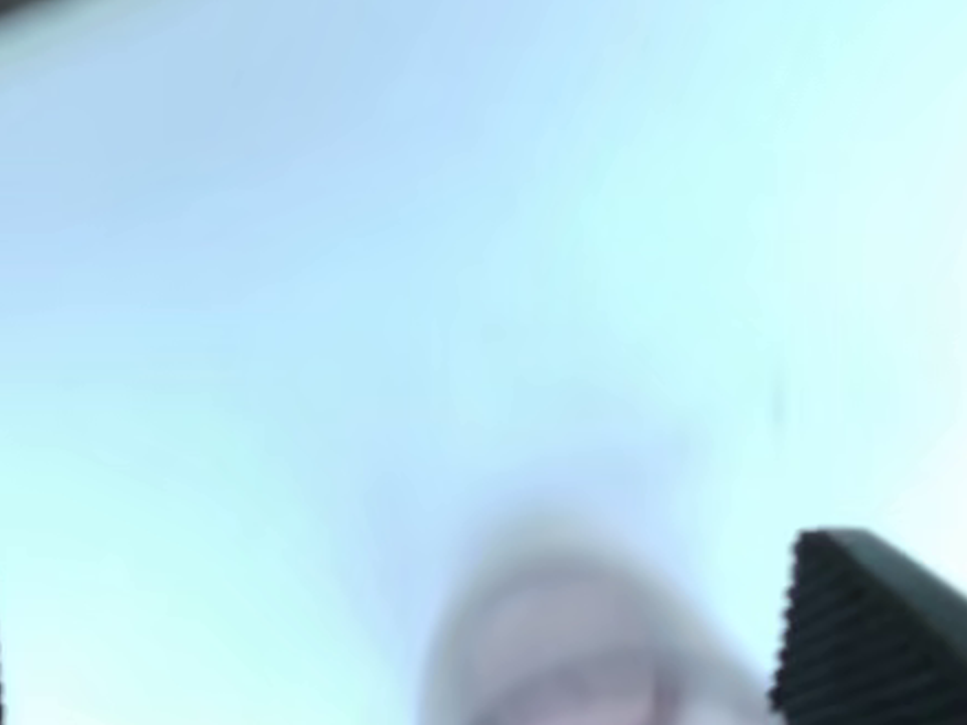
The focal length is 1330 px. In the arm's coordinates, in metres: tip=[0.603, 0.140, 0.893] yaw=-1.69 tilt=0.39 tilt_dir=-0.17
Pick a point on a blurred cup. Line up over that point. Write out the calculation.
Blurred cup: pixel (565, 710)
Going straight down, the gripper lands at: (353, 389)
Offset right in the image ≈ 0.043 m
Offset up in the image ≈ -0.068 m
Image right, in the arm's axes = (cos(yaw), sin(yaw)) = (cos(-1.69), sin(-1.69)) = (-0.119, -0.993)
Image up, in the arm's axes = (-sin(yaw), cos(yaw)) = (0.993, -0.119)
Move = offset right * image right + offset up * image up = 0.043 * (-0.119, -0.993) + (-0.068) * (0.993, -0.119) = (-0.073, -0.035) m
Target = tip + move = (0.603, 0.140) + (-0.073, -0.035) = (0.530, 0.105) m
Length of the move = sqrt((-0.073)^2 + (-0.035)^2) = 0.081 m
Lined up before the move (within 0.02 m)? 0.081 >= 0.02, so no
